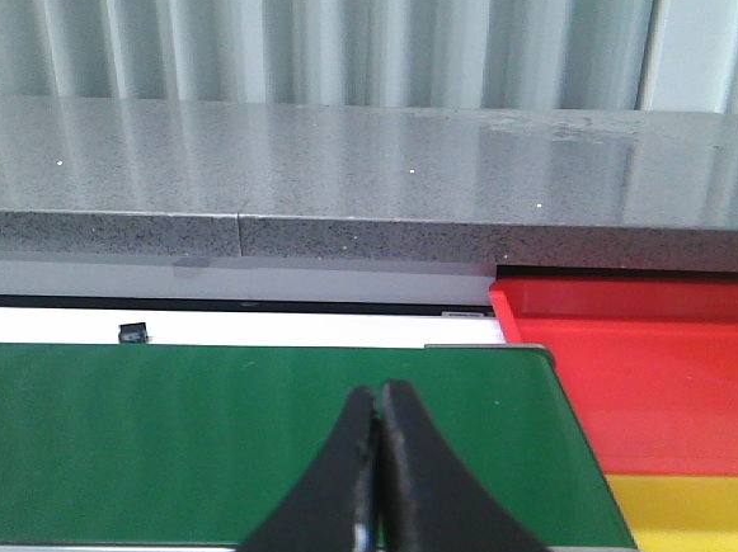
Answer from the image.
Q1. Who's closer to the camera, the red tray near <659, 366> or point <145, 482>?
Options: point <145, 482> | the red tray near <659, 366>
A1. point <145, 482>

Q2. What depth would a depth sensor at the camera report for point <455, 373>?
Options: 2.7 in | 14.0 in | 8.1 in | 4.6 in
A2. 14.0 in

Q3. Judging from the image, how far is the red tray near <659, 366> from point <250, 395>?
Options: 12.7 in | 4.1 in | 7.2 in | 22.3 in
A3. 12.7 in

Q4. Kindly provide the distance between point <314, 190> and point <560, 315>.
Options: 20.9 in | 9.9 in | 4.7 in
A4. 9.9 in

